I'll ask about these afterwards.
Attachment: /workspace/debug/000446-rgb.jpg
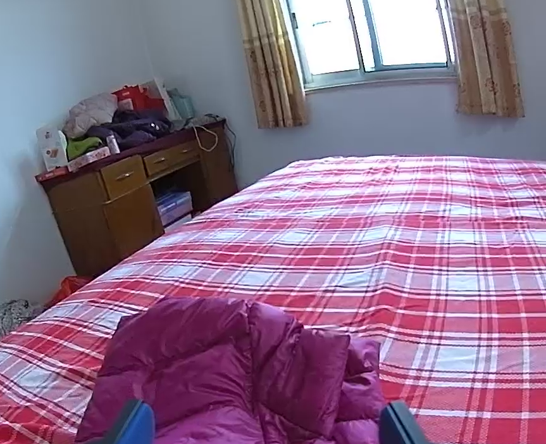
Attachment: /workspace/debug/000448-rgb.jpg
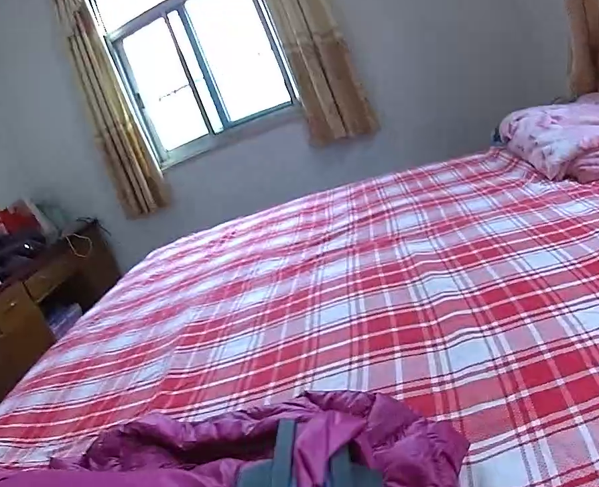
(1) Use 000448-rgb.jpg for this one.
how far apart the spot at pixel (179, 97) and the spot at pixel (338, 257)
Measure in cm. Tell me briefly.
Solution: Close to 203 cm.
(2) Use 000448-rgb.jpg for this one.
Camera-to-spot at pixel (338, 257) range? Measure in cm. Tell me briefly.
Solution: 82 cm from the camera.
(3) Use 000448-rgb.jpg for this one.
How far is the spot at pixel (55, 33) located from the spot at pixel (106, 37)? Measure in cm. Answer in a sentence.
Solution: That's roughly 45 cm.
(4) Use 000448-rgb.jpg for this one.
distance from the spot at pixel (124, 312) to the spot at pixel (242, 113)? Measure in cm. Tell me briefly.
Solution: ~168 cm
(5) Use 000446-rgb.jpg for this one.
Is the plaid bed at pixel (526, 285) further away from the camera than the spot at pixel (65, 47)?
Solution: No
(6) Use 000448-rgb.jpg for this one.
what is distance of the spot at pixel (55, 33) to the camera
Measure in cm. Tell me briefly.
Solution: Estimated at 221 cm.
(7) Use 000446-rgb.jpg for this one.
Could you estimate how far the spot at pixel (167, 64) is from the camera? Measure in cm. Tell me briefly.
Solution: Roughly 275 cm from the viewpoint.
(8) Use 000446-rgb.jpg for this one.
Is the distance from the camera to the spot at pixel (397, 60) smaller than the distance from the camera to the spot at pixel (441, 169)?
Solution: No
